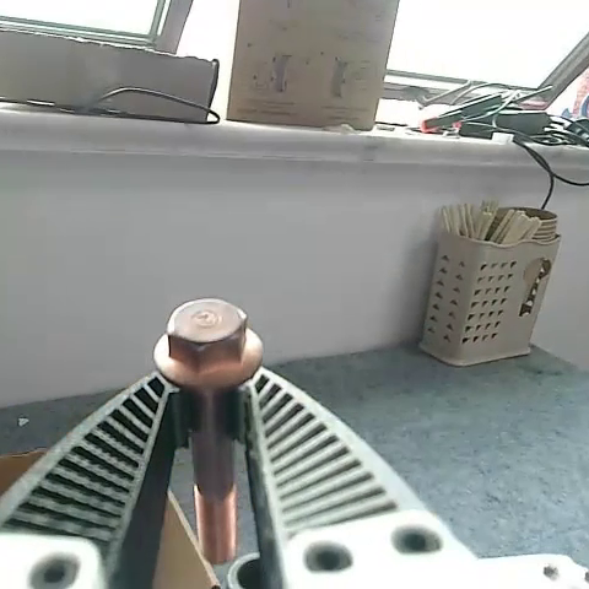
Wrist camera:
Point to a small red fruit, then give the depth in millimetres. No small red fruit in view, so I can't say.
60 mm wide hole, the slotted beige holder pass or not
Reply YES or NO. NO.
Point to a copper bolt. (210, 417)
